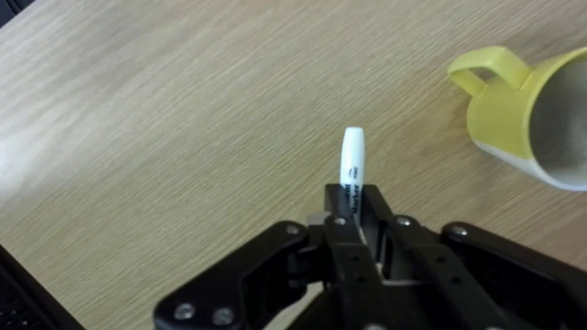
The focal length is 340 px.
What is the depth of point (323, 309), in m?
0.087
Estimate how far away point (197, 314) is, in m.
0.082
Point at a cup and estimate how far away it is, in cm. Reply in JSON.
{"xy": [526, 111], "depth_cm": 22.0}
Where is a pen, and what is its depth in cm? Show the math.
Position in the image: (353, 140)
Edges: (340, 175), (363, 176)
Size in the image = sqrt((363 - 340)^2 + (176 - 175)^2) = 23 px
Physical size: about 1.1 cm
Distance from the camera = focal length * physical size / size in the image = 340 * 1.1 / 23 = 16.3 cm
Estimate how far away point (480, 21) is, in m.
0.313
